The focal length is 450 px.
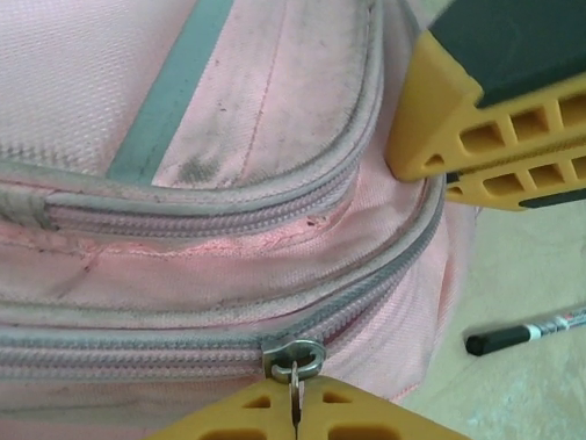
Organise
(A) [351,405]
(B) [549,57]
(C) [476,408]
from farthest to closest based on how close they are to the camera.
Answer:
(C) [476,408], (B) [549,57], (A) [351,405]

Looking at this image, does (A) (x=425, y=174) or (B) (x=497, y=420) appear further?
(B) (x=497, y=420)

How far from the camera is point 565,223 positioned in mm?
343

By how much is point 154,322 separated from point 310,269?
0.035 m

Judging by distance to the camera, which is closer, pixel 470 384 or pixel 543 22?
pixel 543 22

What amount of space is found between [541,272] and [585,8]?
0.254m

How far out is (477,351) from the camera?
0.256 m

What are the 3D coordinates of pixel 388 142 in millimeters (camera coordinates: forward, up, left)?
(132, 22, -28)

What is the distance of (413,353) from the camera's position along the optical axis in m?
0.129

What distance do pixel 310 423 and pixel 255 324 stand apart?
23 millimetres

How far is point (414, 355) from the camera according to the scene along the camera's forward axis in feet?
0.426

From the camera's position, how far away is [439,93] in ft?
0.370

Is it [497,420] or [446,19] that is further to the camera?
[497,420]

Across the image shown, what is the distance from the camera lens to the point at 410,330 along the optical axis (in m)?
0.125

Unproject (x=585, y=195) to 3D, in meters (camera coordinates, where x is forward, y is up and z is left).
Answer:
(0.134, 0.007, -0.087)

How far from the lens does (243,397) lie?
0.080m

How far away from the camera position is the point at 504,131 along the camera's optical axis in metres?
0.113

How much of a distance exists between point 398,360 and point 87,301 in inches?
3.27

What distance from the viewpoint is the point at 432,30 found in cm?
11.9

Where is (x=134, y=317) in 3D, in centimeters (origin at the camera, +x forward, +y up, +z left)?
(8.1, -1.8, 2.9)

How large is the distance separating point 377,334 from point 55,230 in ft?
0.255

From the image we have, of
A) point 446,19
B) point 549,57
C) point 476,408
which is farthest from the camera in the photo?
point 476,408

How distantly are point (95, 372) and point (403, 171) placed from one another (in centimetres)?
9.0
